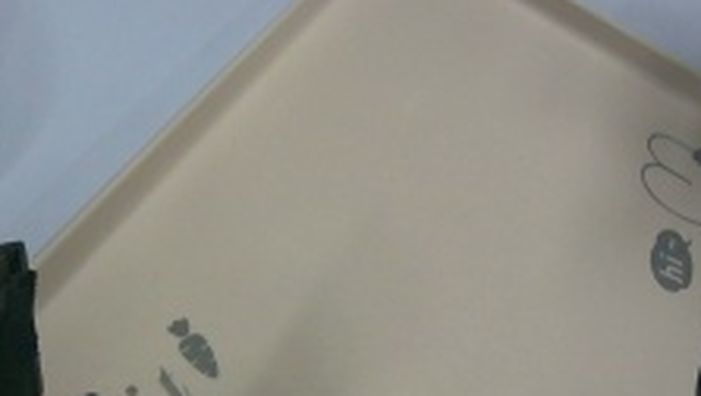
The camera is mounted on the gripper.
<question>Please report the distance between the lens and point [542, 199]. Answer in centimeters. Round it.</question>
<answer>27 centimeters</answer>
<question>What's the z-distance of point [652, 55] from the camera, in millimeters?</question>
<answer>345 millimeters</answer>
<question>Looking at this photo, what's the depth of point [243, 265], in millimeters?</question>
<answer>210 millimeters</answer>
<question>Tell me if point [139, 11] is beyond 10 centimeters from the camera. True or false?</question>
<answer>true</answer>
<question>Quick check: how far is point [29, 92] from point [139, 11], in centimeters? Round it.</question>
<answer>6 centimeters</answer>
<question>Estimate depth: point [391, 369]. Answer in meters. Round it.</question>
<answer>0.21 meters</answer>
